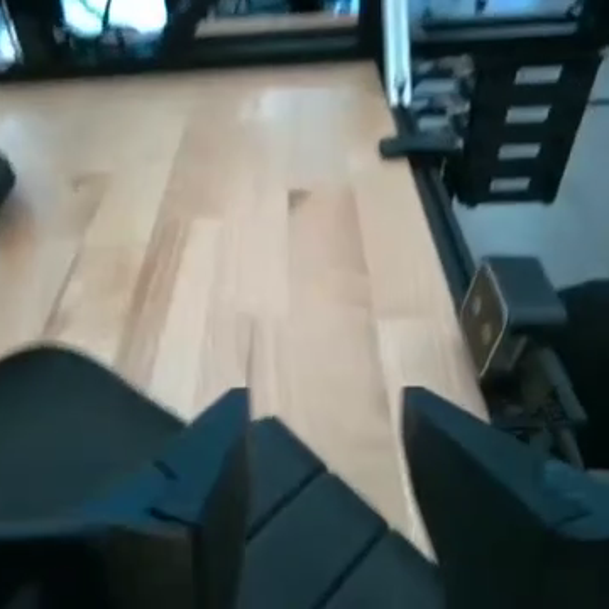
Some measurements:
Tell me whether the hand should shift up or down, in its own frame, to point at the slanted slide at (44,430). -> down
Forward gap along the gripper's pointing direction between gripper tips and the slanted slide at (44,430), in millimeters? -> 97
